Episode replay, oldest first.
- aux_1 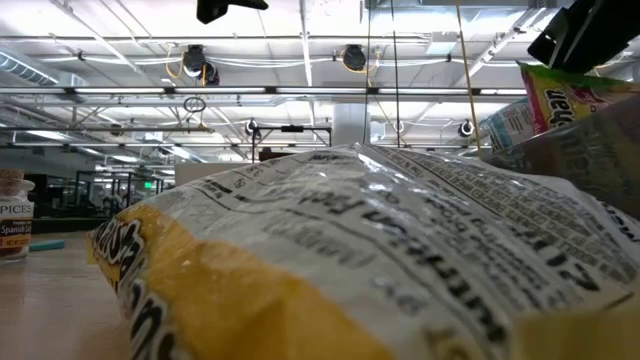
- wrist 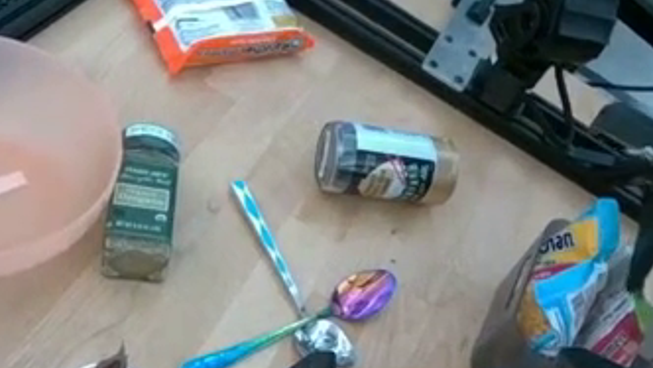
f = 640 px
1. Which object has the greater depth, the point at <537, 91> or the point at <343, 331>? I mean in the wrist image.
The point at <537, 91>
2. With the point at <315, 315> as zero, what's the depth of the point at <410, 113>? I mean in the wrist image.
176mm
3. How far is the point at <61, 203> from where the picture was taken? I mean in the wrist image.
459mm
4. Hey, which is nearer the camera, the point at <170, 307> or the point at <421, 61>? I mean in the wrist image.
The point at <170, 307>
